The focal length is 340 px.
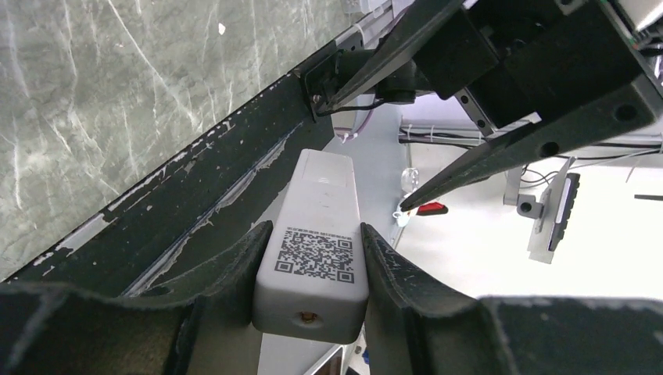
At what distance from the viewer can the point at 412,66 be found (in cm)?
42.6

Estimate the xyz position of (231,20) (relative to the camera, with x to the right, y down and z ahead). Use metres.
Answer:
(-0.096, -0.163, 0.323)

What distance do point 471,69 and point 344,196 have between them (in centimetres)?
11.5

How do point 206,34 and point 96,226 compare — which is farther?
point 206,34

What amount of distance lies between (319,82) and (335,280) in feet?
1.35

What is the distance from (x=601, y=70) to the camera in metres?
0.16

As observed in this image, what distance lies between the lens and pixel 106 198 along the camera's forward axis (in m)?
0.24

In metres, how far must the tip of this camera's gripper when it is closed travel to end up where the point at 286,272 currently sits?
0.06

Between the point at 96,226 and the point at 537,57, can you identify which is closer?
the point at 537,57

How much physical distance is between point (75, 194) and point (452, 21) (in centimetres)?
26.1

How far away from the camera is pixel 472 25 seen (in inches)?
7.39

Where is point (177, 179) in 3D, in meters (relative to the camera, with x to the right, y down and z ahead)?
(-0.132, -0.009, 0.290)

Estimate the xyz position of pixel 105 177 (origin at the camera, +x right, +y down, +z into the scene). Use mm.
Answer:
(-160, -8, 238)

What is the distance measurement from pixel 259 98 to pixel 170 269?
0.648ft

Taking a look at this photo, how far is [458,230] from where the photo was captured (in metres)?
1.14

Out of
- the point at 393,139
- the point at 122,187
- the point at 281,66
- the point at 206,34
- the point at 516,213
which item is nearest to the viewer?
the point at 122,187

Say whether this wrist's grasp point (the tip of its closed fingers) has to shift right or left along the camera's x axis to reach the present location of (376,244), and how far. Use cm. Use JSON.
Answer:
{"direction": "right", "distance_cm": 2.2}

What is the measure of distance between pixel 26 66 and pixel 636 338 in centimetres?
27.5

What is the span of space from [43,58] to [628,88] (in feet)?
1.01

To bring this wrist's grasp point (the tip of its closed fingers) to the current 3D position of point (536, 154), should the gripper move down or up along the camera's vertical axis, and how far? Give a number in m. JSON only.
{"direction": "up", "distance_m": 0.036}

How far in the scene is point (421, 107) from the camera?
802 mm

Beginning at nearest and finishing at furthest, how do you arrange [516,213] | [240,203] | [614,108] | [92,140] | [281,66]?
[614,108]
[92,140]
[240,203]
[281,66]
[516,213]

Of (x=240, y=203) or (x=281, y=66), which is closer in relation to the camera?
(x=240, y=203)

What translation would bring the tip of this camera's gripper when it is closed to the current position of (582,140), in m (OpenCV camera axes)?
(0.129, -0.042, 0.014)

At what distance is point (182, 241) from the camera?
0.972 ft

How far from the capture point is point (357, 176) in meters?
0.63

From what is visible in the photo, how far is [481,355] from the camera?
3.1cm
